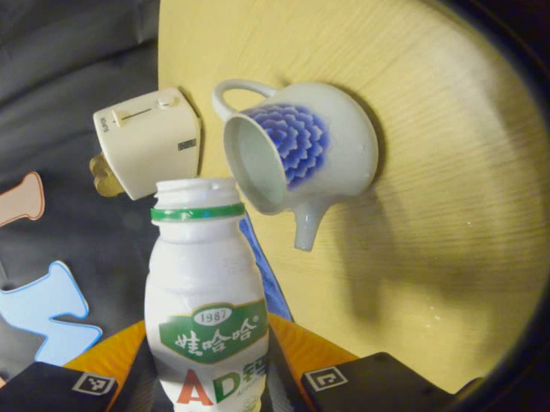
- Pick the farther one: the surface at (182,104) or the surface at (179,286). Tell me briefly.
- The surface at (182,104) is the more distant one.
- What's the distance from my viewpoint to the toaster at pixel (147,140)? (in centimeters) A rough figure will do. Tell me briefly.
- Close to 32 cm.
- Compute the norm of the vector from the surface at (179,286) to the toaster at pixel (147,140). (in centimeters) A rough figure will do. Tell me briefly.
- Best guess: 33 cm.
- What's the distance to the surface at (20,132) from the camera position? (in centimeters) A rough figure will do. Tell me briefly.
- Estimated at 35 cm.
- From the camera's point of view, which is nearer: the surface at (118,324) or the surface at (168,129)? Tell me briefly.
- The nearer one is the surface at (168,129).
